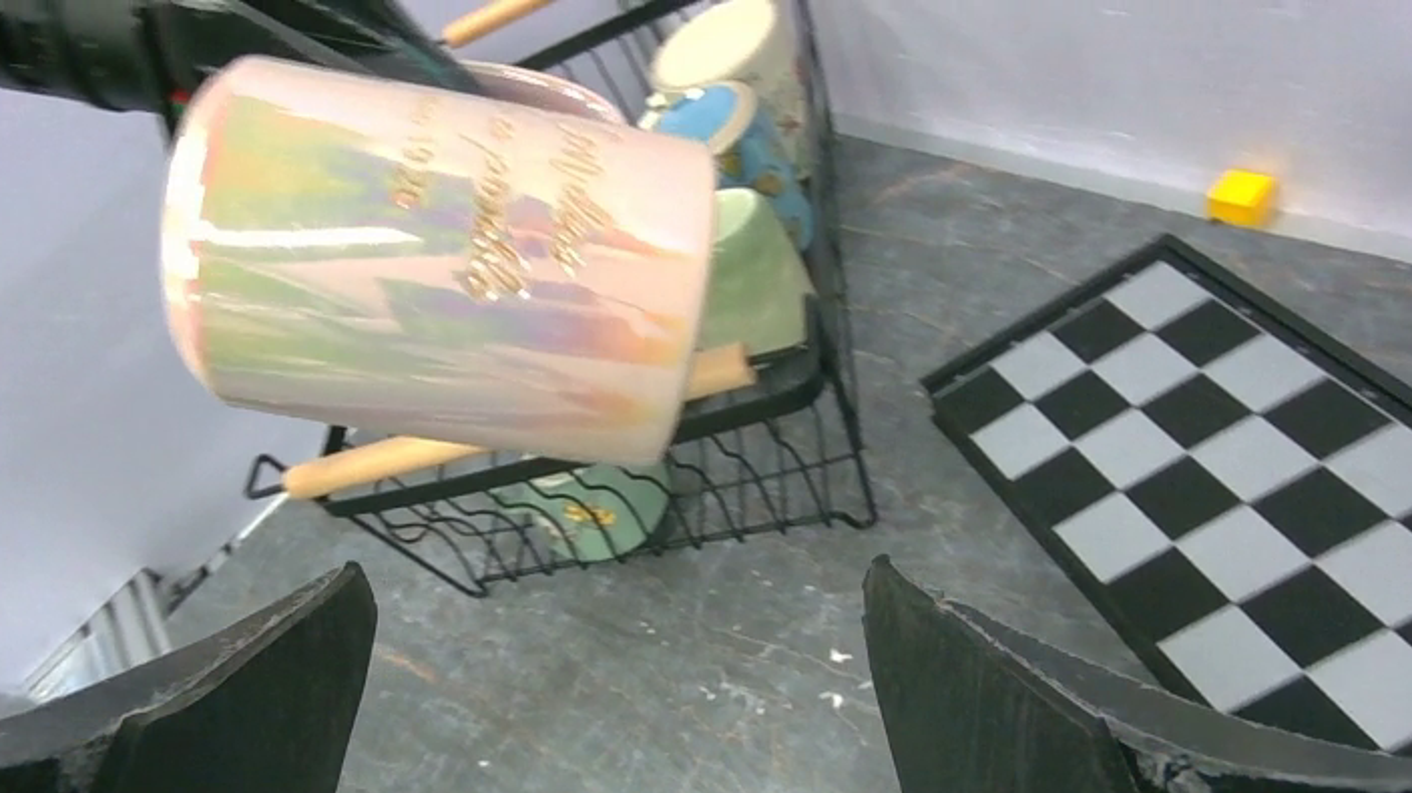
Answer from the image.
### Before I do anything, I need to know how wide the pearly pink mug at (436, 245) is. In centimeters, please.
7.7 centimetres

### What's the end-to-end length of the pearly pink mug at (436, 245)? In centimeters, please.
11.4 centimetres

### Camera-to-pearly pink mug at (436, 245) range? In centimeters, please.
18.0 centimetres

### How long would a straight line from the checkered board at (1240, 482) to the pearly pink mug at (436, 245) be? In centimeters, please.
38.5 centimetres

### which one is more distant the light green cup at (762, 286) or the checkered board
the light green cup

